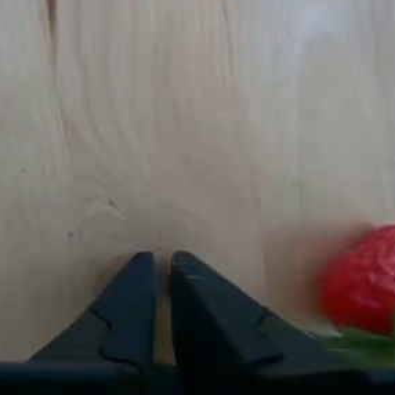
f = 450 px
Question: In this picture, how far from the camera is the strawberry at [394, 293]? [centimetres] Round it. Say it as you would aloud.
Answer: Eleven centimetres

Question: Check whether the distance from the camera to point [312, 363] is below 10 centimetres.
Answer: Yes

Question: How far away from the viewer does point [112, 256] sit? [centimetres] Round it. Say it as you would aloud.
Answer: Ten centimetres

Question: How far off is point [240, 112] from whoever took this picture? [centimetres] Round it. Say it as you would aloud.
Answer: Eleven centimetres

